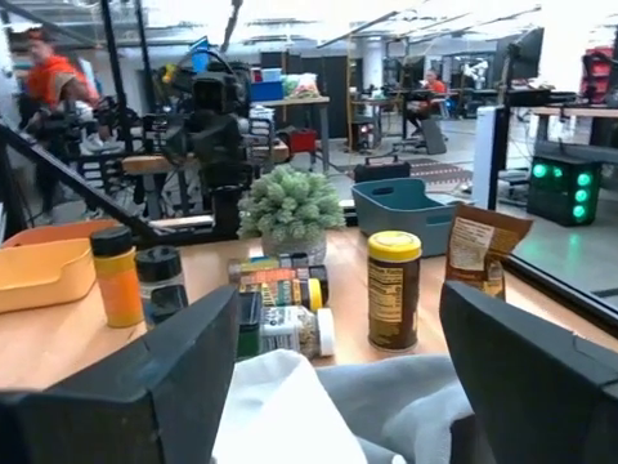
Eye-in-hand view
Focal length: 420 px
<question>Please tell me the depth of the spot at pixel (558,401) as seen from the camera.</question>
<answer>Around 0.065 metres.</answer>
<question>Is the spot at pixel (265,436) in excess of 0.08 metres from the lens?</question>
<answer>Yes.</answer>
<question>What's the depth of the spot at pixel (578,258) in this frame?</question>
<answer>Around 2.507 metres.</answer>
<question>How far does the camera sit from the spot at pixel (523,87)?</question>
<answer>Around 3.434 metres.</answer>
